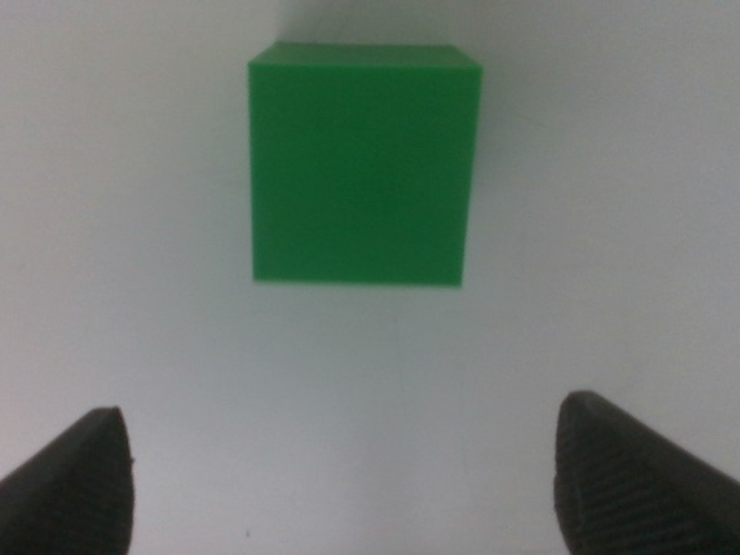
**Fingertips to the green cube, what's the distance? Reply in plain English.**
Something like 6.1 cm.

